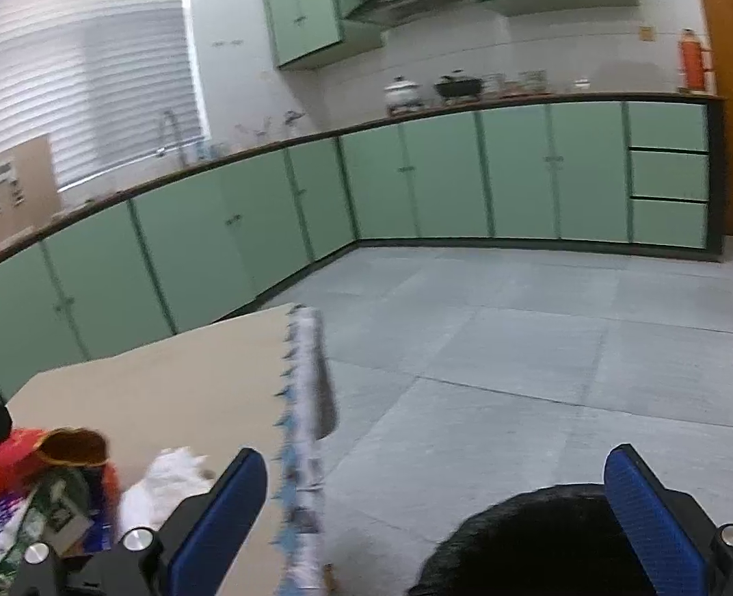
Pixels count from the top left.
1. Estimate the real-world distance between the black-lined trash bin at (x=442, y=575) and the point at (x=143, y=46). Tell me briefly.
Straight line: 2.85 m.
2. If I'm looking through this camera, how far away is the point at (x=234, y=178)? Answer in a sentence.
The camera is 2.03 m from the point at (x=234, y=178).
